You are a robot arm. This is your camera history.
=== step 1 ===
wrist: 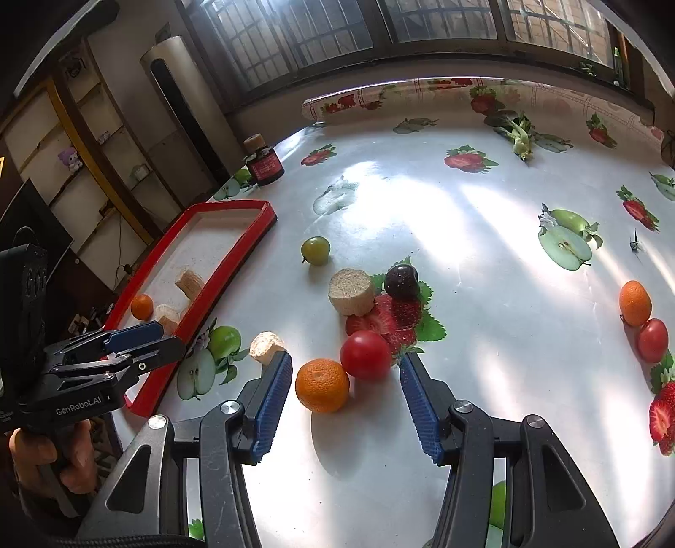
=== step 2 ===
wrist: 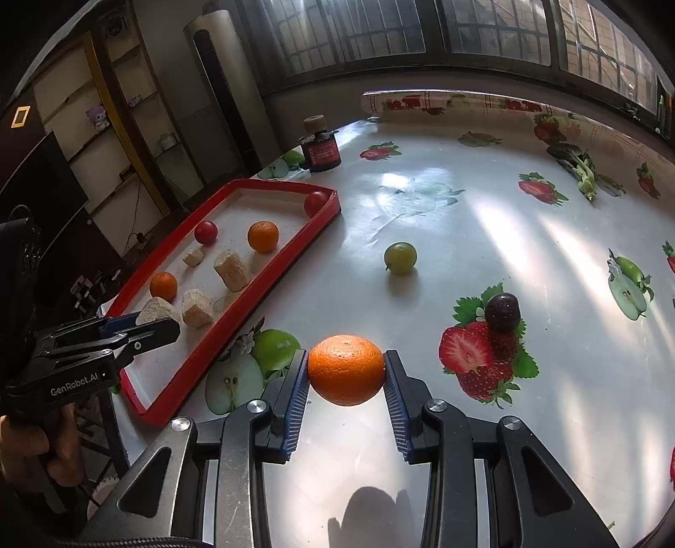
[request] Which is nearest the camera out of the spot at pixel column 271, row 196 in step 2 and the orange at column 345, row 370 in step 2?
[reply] The orange at column 345, row 370 in step 2.
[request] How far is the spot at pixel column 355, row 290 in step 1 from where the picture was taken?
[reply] Depth: 18 centimeters.
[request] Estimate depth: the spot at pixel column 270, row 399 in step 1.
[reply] Around 8 centimeters.
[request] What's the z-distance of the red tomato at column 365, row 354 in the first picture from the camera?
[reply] It's 15 centimeters away.
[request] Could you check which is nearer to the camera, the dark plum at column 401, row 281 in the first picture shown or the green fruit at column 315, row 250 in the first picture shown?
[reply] It's the dark plum.
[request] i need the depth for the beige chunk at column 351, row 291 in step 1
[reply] The depth is 18 centimeters.
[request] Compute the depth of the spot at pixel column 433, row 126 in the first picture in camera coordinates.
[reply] About 40 centimeters from the camera.
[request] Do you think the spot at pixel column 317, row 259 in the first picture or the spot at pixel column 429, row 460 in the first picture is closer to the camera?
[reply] Closer: the spot at pixel column 429, row 460 in the first picture
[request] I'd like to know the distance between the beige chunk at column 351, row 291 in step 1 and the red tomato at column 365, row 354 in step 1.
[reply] ~5 centimeters
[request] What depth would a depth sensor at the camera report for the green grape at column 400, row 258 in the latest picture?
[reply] Looks like 20 centimeters.
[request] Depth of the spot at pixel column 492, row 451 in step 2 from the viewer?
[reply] I'd estimate 6 centimeters.
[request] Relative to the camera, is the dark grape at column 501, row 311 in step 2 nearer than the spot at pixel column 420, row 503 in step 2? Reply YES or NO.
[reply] NO.
